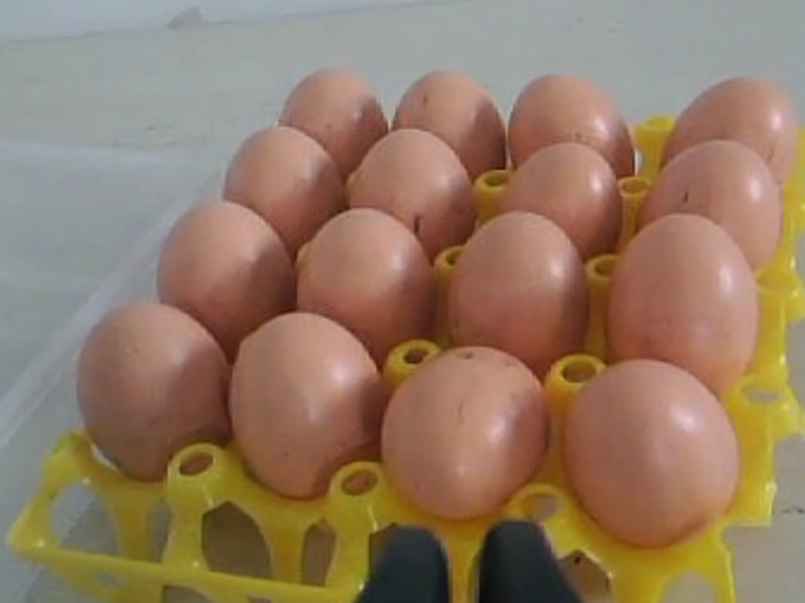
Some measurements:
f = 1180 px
Hey, how wide's the brown egg at (650,443) in cm?
4.3 cm
Depth of the brown egg at (650,443) from the viewer in cm?
27.5 cm
